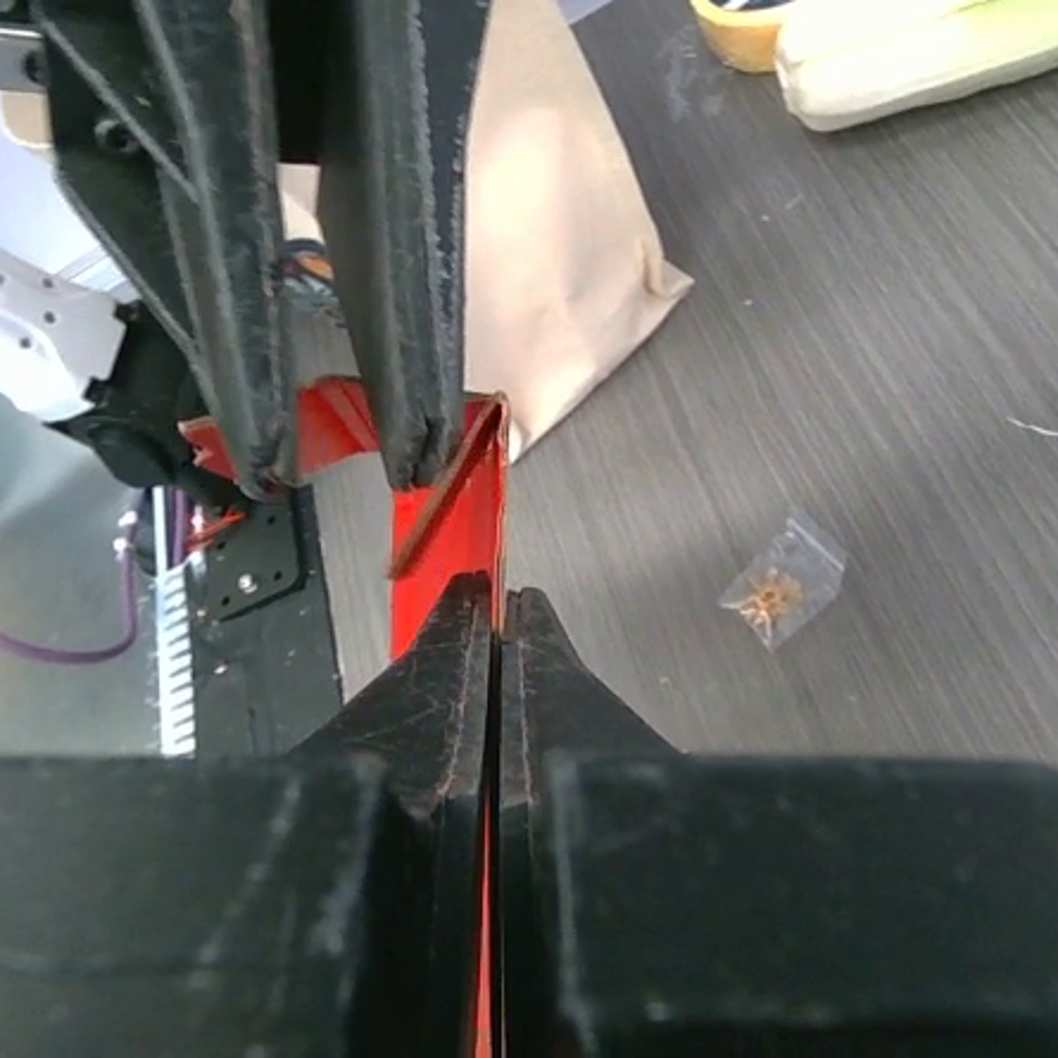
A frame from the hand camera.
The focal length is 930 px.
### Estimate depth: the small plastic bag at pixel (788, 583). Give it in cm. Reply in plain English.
The depth of the small plastic bag at pixel (788, 583) is 43.3 centimetres.

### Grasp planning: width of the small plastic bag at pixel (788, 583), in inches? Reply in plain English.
The real-world width of the small plastic bag at pixel (788, 583) is close to 1.5 inches.

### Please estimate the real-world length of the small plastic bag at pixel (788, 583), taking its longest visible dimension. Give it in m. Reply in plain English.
The length of the small plastic bag at pixel (788, 583) is about 0.055 metres.

